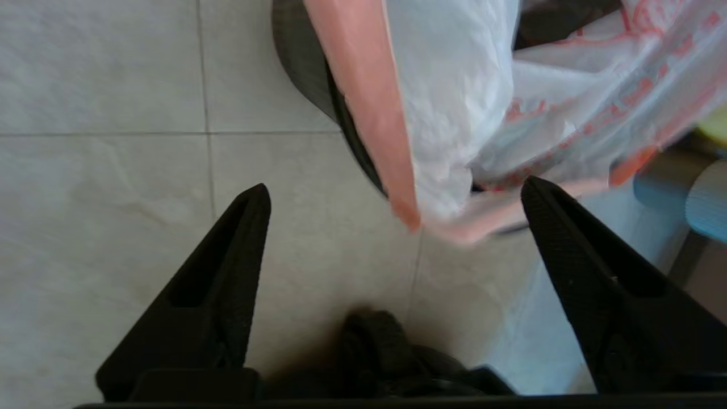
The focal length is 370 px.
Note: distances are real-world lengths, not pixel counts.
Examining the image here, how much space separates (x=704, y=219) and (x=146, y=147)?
924mm

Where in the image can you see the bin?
(300, 62)

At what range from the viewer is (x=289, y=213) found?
0.480 meters

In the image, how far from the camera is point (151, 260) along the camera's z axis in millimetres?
431

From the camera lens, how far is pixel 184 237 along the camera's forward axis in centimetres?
43.7

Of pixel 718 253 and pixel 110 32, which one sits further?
pixel 718 253

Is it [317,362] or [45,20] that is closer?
[45,20]

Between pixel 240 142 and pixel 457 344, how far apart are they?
1.902 ft

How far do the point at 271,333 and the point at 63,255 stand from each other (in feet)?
0.894

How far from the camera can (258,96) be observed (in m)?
0.407

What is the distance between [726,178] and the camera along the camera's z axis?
63.6 cm

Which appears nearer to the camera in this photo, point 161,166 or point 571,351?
point 161,166

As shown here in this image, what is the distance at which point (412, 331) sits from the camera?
0.674m

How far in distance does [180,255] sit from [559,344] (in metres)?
0.892

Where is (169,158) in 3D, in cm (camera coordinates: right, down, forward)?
(-20.7, -5.5, 39.4)

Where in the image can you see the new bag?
(454, 113)

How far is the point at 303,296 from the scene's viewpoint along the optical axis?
21.36 inches

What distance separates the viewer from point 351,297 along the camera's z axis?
583 millimetres

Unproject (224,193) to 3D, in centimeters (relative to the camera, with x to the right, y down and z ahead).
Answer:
(-16.3, -1.9, 43.4)
